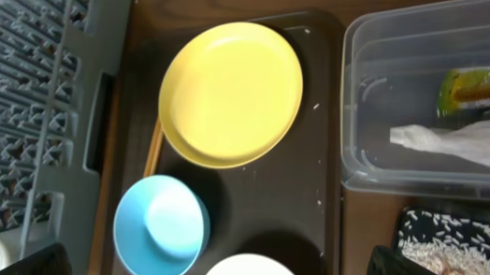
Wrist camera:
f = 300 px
Does the yellow plate at (231, 91) fit in 10 centimetres of space side to side?
No.
